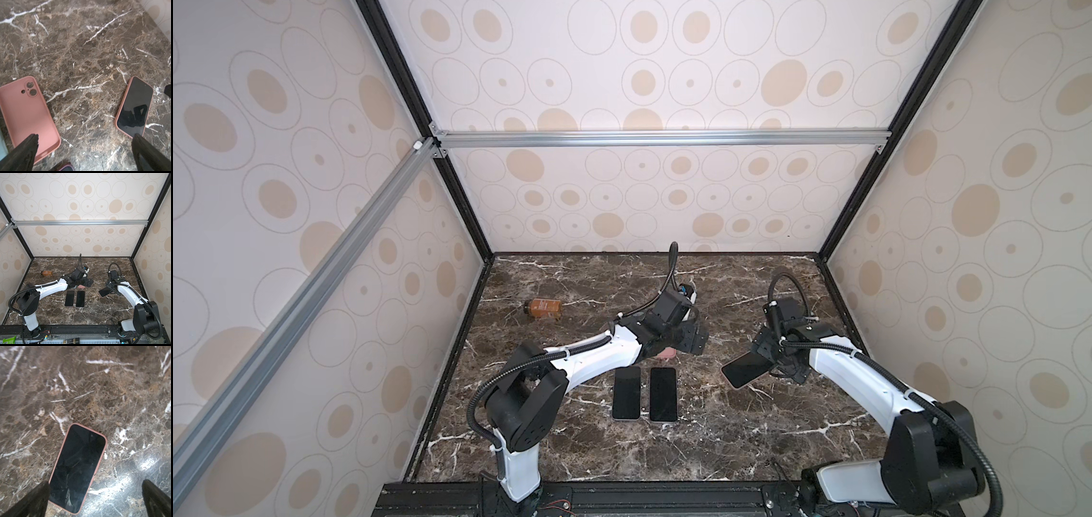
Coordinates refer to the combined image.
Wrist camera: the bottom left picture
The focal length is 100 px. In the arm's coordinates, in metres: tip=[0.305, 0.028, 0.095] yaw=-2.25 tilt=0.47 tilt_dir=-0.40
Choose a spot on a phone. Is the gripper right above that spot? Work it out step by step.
Phone: at (77, 467)
Spot straight below the gripper: (100, 460)
Offset right in the image ~ -0.042 m
Offset up in the image ~ -0.013 m
Image right, in the arm's axes = (cos(yaw), sin(yaw)) = (cos(-2.25), sin(-2.25)) = (-0.628, -0.778)
Image up, in the arm's axes = (-sin(yaw), cos(yaw)) = (0.778, -0.628)
Move = offset right * image right + offset up * image up = -0.042 * (-0.628, -0.778) + (-0.013) * (0.778, -0.628) = (0.016, 0.041) m
Goal = tip + move = (0.305, 0.028) + (0.016, 0.041) = (0.321, 0.069) m
Distance to move = sqrt(0.016**2 + 0.041**2) = 0.044 m
Lined up (within 0.02 m)? 0.044 >= 0.02, so no
